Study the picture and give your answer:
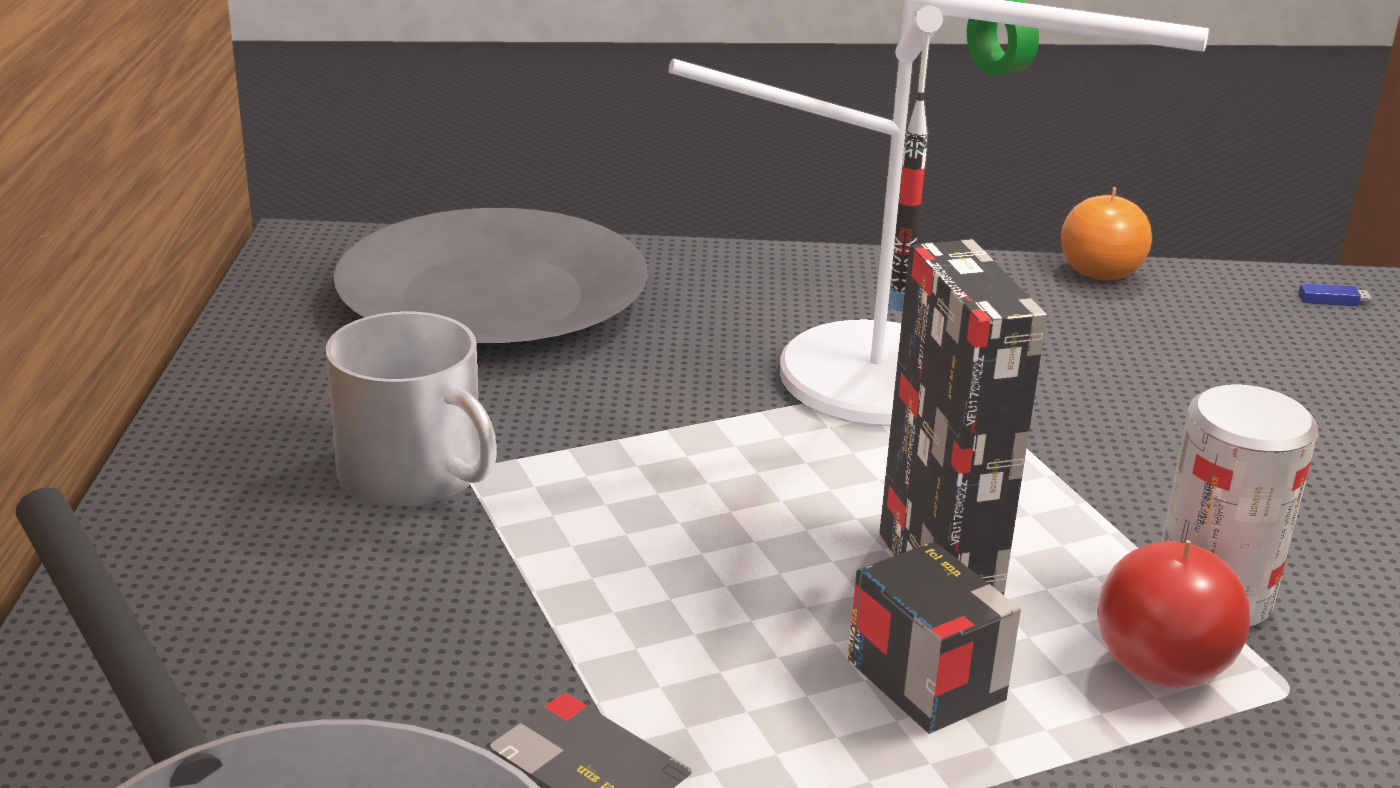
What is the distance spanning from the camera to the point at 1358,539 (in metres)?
1.000

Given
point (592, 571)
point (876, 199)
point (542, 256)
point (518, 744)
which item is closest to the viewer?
point (518, 744)

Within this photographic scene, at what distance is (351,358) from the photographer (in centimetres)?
102.2

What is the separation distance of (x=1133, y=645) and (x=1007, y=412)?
0.438 ft

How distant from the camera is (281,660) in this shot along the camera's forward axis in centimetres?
86.9

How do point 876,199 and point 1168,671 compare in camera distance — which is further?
point 876,199

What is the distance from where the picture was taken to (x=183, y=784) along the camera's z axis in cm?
64.3

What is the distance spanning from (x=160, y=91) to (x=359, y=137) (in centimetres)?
252.2

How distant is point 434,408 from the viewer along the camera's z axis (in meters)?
0.971

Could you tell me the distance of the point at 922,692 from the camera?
32.67 inches

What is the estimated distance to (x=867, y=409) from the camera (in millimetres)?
1089

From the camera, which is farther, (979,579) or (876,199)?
(876,199)

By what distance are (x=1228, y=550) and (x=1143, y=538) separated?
0.108 meters

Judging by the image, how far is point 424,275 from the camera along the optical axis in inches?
49.57

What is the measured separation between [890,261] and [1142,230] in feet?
0.886

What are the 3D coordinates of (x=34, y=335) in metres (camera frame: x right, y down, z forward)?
(-0.374, -0.033, 0.942)

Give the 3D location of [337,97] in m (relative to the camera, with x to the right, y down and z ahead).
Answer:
(-0.825, -0.674, 3.812)
